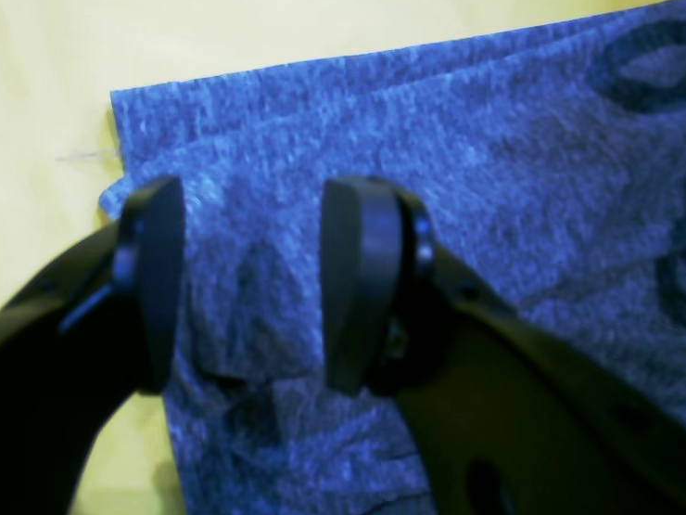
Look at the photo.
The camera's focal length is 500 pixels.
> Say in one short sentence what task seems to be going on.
The gripper seems to be handling or folding a piece of fabric.
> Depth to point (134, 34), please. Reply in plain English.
Maybe 15.7 centimetres.
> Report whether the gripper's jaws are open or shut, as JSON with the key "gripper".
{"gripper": "open"}
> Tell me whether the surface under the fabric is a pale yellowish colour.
Yes, it's pale yellow.
